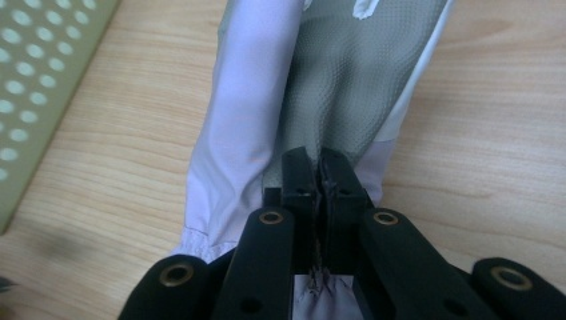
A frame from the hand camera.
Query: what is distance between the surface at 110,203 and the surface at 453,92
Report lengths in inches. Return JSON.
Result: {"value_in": 8.6}
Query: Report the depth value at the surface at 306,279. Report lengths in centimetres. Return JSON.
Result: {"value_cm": 8.9}
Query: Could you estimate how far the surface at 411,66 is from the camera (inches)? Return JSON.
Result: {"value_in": 4.2}
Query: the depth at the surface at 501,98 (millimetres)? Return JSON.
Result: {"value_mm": 142}
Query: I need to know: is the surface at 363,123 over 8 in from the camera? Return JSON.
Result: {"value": false}
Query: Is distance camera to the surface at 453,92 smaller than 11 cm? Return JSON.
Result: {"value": false}
